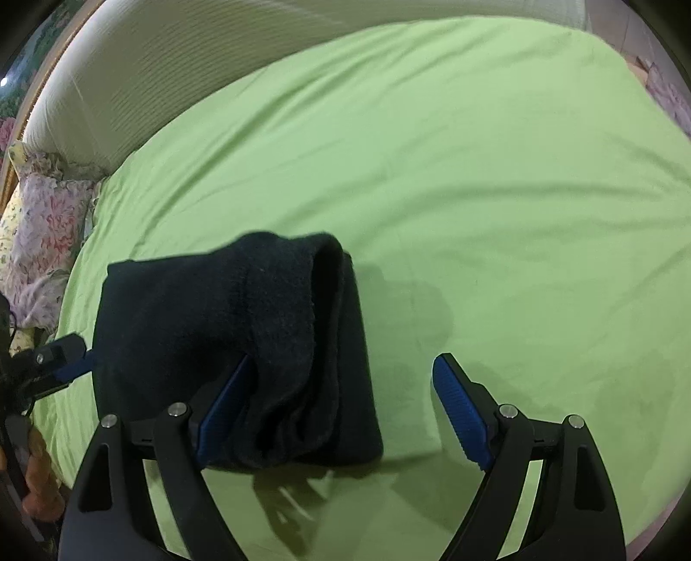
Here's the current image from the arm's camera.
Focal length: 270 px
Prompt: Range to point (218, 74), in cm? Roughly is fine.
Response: About 33 cm.

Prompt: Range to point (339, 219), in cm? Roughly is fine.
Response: About 18 cm.

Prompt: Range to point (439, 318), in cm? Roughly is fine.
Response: About 14 cm.

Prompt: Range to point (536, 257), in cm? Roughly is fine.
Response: About 13 cm.

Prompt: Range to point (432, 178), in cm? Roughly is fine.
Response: About 16 cm.

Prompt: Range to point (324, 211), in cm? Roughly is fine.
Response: About 19 cm.

